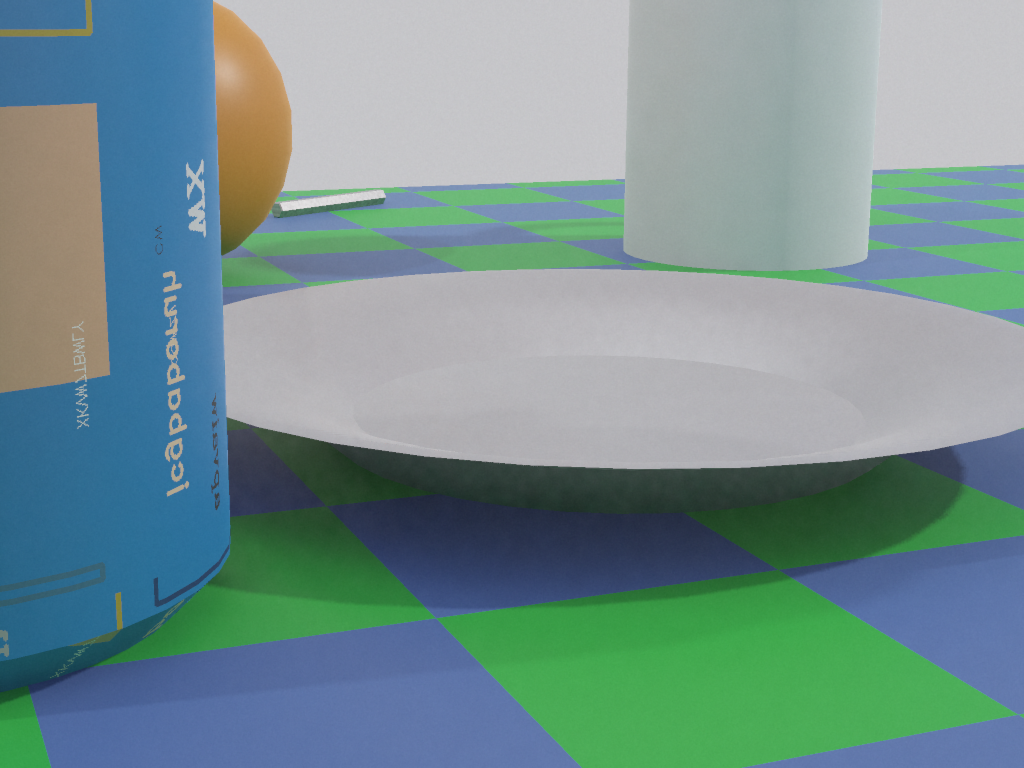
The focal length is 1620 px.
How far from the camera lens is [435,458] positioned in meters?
0.231

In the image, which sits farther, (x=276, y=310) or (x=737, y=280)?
(x=737, y=280)

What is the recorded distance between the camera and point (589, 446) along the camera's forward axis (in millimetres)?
257

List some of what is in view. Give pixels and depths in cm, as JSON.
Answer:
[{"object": "plate", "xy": [619, 383], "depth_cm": 30.0}, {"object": "mug", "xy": [751, 132], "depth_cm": 44.6}]

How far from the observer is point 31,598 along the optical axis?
0.167 meters

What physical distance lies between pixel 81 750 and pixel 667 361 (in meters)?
0.180

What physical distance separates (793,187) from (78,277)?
31.4 cm

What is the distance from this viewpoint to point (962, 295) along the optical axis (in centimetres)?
41.8

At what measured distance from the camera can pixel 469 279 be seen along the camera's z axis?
0.345 metres

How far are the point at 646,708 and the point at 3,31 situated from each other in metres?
0.094

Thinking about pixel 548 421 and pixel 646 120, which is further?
pixel 646 120

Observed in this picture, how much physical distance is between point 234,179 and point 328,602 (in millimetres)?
229

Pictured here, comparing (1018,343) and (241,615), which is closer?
(241,615)

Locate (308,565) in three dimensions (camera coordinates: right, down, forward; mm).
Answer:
(-27, 24, 214)

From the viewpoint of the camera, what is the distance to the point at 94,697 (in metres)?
0.173

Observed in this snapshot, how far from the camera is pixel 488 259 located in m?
0.471

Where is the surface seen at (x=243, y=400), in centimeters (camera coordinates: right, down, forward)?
(-4.1, 0.3, 24.6)

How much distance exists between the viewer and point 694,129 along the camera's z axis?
451 mm
